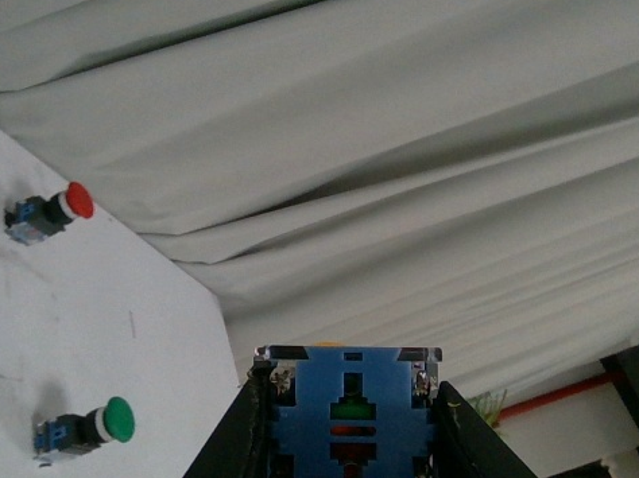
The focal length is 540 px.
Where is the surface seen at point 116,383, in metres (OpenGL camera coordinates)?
(-0.219, -0.156, -0.563)

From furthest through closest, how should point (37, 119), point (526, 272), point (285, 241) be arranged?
point (526, 272), point (285, 241), point (37, 119)

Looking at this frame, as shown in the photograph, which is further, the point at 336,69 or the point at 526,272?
the point at 526,272

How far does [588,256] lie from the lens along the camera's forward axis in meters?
1.306

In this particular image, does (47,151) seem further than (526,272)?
No

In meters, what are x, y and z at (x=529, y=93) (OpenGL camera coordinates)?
(0.258, 0.179, -0.684)

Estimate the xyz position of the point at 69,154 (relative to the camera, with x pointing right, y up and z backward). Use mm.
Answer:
(-276, 94, -584)

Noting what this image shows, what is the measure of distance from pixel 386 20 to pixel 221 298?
62.6cm

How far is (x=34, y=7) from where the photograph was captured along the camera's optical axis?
0.405 metres

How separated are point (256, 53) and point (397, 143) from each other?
0.256 metres

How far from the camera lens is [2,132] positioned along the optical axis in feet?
1.754

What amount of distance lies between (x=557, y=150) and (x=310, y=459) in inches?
32.58

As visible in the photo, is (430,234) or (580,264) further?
(580,264)

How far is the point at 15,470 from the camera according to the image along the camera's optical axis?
1.254ft

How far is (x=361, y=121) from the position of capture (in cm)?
65.6

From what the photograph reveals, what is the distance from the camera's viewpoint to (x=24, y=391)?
1.390 ft

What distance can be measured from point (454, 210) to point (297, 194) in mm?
270

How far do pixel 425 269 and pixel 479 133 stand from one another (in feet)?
1.288

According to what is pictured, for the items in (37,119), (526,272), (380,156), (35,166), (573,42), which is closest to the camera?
(37,119)

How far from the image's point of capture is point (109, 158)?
1.977 feet

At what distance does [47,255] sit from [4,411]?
0.599ft

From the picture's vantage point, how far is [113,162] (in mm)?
613

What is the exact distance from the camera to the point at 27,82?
48.2cm
